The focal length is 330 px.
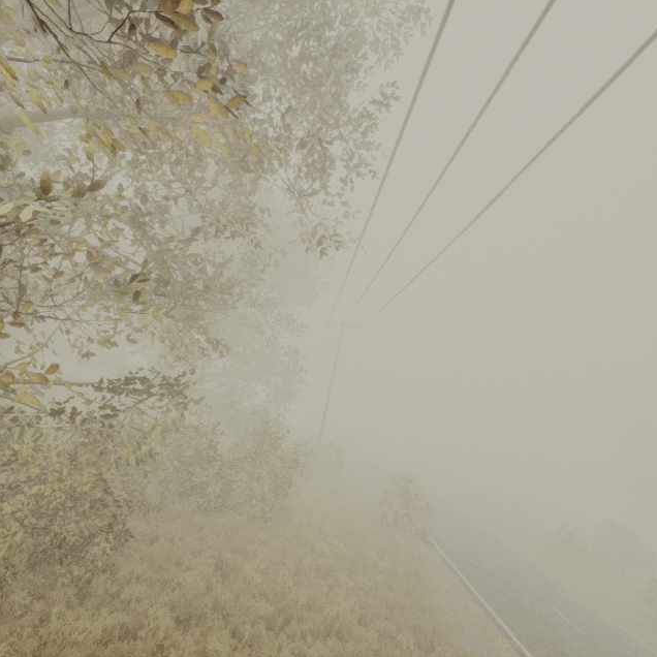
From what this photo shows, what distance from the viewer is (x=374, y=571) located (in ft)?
35.8

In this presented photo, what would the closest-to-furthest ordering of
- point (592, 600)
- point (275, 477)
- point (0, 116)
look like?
point (0, 116) < point (275, 477) < point (592, 600)

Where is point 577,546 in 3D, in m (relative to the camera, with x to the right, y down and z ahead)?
(16.77, 14.70, 22.16)

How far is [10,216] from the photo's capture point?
137 inches

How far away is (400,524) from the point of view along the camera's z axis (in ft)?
62.3

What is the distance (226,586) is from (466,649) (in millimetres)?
6604

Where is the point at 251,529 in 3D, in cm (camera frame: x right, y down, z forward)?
(-286, 747, 1228)

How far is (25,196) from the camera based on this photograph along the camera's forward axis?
11.7 ft

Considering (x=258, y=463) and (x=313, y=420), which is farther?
(x=313, y=420)

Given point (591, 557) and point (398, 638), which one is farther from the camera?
point (591, 557)

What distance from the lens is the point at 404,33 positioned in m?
7.31

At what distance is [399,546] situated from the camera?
1452 cm

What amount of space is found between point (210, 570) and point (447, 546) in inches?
526

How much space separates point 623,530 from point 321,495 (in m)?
22.6

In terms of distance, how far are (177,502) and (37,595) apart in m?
4.93

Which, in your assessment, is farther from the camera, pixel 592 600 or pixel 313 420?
pixel 313 420

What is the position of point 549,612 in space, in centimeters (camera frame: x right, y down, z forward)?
(865, 1113, 1293)

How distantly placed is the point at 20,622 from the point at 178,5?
29.8 ft

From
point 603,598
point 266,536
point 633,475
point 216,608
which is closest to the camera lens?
point 216,608

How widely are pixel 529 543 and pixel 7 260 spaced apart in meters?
33.0

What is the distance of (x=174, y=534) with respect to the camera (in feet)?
32.9

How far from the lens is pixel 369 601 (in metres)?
9.38
